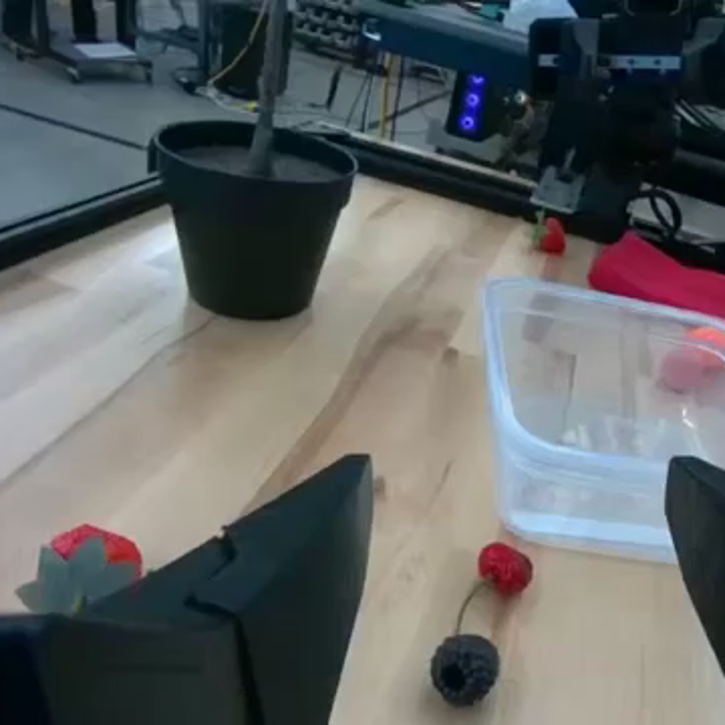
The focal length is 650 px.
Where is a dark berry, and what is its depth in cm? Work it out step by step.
Location: (464, 663)
Edge pixels: (431, 670), (498, 670)
Size in pixels = 498 - 431 = 67 px
Physical size: about 2.3 cm
Distance = focal length * physical size / size in pixels = 650 * 2.3 / 67 = 22.3 cm
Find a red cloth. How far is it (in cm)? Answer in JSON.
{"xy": [639, 272], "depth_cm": 64.3}
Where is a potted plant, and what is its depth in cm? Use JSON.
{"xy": [258, 180], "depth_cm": 35.9}
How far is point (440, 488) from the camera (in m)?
0.325
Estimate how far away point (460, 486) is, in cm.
32.9
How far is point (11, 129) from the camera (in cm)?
242.1
